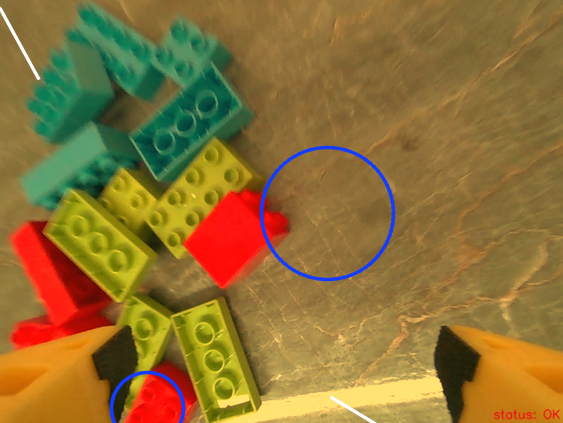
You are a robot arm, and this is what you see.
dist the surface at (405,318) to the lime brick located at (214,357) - 4.2in
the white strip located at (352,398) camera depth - 7.4in
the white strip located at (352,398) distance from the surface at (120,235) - 6.0in
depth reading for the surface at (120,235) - 7.6in
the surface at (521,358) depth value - 2.8in
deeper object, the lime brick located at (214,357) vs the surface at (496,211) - the lime brick located at (214,357)
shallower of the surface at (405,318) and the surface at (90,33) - the surface at (405,318)
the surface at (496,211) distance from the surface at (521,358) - 4.6in
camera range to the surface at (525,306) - 6.5in
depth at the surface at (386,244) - 7.2in
